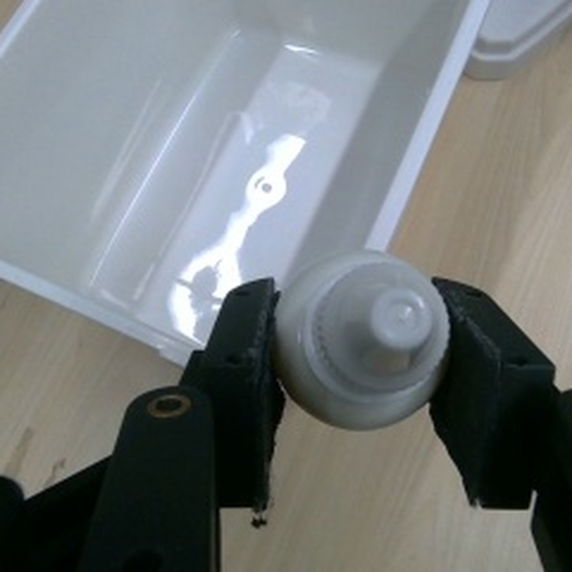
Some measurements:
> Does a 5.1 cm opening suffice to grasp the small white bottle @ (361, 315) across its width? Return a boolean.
true
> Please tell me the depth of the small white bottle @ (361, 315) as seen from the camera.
0.077 m
